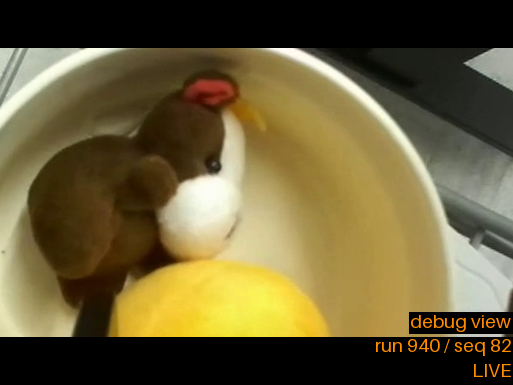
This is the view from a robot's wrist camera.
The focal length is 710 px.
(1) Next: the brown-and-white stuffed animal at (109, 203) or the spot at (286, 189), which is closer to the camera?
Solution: the brown-and-white stuffed animal at (109, 203)
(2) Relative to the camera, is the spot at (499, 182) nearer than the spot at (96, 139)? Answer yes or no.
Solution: no
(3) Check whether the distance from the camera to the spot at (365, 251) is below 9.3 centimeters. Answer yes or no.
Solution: no
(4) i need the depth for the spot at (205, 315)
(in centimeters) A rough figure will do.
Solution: 17 centimeters
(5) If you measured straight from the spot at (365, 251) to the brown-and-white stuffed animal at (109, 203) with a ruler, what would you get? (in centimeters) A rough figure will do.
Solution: 7 centimeters
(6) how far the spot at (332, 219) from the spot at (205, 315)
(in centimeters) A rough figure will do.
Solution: 5 centimeters
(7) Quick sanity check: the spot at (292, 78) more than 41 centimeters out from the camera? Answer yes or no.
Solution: no
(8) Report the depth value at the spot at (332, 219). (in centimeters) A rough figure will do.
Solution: 20 centimeters
